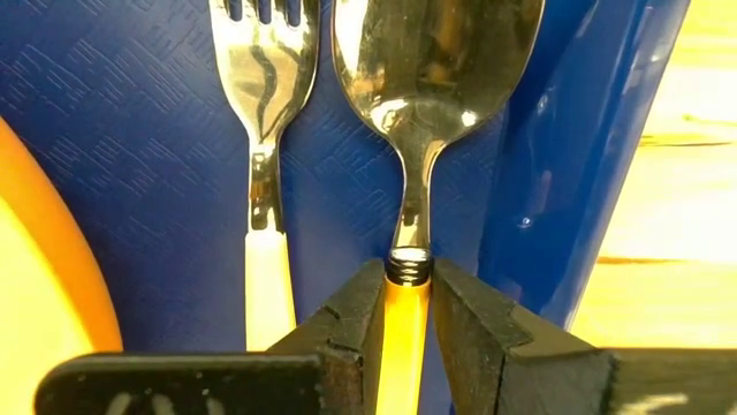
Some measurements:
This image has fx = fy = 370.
Is it the case that the blue tray located at [150, 173] lies farther from the camera than the orange plate located at [47, 287]?
Answer: Yes.
Is it the case that the spot at [432, 173] lies farther from the camera than the spot at [578, 62]?
Answer: Yes.
Is it the case that the spot at [271, 265] lies farther from the camera than the spot at [555, 61]?
Answer: Yes.
Is it the case that the spot at [669, 234] lies farther from the camera than the fork located at [264, 138]?
Answer: Yes.
Quick one: the spot at [328, 229] or the spoon located at [428, 110], which is farther out from the camera? Answer in a sentence.
Answer: The spot at [328, 229], it's more distant.
